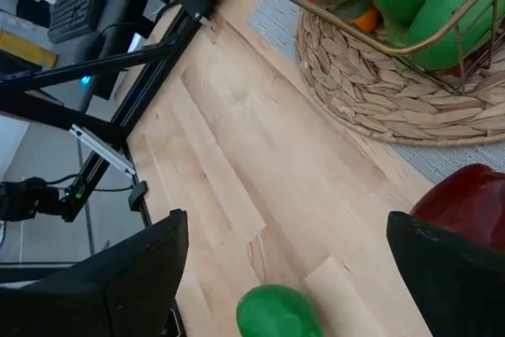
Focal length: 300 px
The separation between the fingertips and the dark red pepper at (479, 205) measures 15.0 cm.
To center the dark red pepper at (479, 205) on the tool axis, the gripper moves 12.6 cm right and 3.1 cm down.
